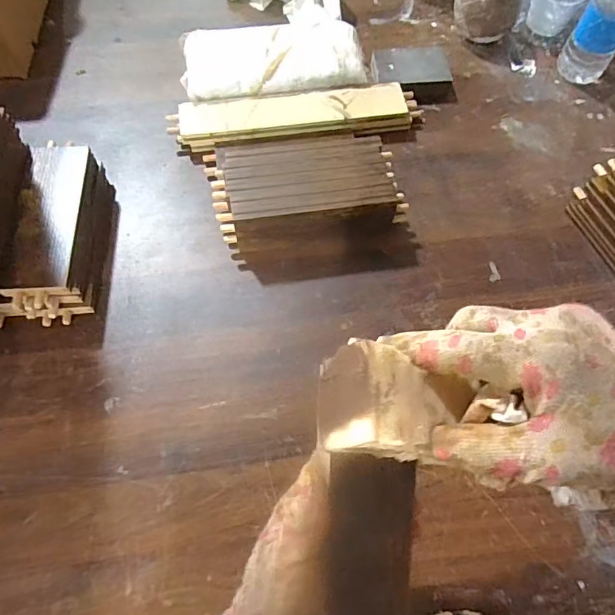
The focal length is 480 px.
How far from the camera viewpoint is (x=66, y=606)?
16.02 inches

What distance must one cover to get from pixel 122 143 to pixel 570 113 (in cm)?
59.1

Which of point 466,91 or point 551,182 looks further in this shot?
point 466,91

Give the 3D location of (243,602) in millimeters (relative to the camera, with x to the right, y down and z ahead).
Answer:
(-38, 174, 287)

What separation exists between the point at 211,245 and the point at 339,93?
259 mm

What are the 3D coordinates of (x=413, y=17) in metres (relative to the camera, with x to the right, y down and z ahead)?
(0.159, -0.434, 0.712)

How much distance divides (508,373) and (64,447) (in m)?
0.414

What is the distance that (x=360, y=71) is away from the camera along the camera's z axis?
1.973 ft

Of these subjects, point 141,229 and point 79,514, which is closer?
point 79,514

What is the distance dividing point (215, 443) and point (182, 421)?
0.128 ft

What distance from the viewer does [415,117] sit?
2.039ft

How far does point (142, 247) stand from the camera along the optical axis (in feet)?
1.789

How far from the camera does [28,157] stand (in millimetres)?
518

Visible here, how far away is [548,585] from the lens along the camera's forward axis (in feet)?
1.379

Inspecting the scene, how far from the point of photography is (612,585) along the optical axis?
0.421 meters

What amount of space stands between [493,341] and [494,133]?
49.7 centimetres

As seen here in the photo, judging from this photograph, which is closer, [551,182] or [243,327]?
[243,327]

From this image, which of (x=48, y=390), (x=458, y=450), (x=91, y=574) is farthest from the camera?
(x=48, y=390)

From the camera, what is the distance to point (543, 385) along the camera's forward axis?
0.211m

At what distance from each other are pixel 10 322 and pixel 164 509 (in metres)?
0.256

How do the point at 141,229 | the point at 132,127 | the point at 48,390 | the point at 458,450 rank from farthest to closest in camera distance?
1. the point at 132,127
2. the point at 141,229
3. the point at 48,390
4. the point at 458,450

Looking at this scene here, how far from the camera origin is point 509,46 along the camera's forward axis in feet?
2.259

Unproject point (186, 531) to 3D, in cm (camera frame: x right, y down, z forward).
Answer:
(-10.8, 19.9, 43.1)
